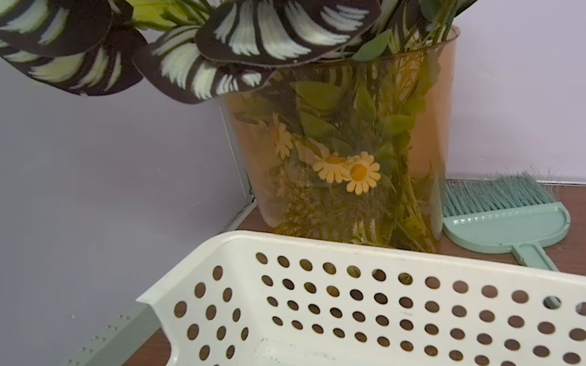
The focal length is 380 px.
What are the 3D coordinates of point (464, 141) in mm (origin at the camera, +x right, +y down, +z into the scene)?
(205, -46, 429)

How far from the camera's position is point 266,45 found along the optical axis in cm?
15.9

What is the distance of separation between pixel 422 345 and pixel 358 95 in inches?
5.92

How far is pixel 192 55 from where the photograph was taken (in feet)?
0.617

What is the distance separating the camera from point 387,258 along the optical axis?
0.198m

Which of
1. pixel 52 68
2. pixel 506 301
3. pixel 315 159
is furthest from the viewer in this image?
pixel 315 159

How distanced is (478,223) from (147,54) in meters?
0.277

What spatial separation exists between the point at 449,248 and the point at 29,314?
0.315 m

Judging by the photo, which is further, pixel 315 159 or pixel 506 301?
pixel 315 159

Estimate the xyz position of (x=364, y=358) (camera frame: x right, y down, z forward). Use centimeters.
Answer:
(4.6, 10.8, 23.6)

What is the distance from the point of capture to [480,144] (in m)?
0.423

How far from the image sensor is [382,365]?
22.8cm

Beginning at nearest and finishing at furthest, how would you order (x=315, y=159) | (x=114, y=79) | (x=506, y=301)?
(x=506, y=301) < (x=114, y=79) < (x=315, y=159)

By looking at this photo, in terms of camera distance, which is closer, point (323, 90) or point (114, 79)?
point (114, 79)

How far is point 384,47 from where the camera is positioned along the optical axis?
0.780ft

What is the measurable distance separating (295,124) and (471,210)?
190 millimetres

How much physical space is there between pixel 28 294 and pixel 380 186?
25.0cm

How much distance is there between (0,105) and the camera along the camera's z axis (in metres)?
0.296

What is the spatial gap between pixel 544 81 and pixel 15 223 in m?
0.466

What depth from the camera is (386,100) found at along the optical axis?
9.72 inches

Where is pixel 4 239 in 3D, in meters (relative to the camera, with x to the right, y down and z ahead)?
(-0.177, 0.037, 0.294)

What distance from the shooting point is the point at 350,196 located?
276mm

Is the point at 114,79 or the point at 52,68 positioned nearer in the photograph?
the point at 52,68
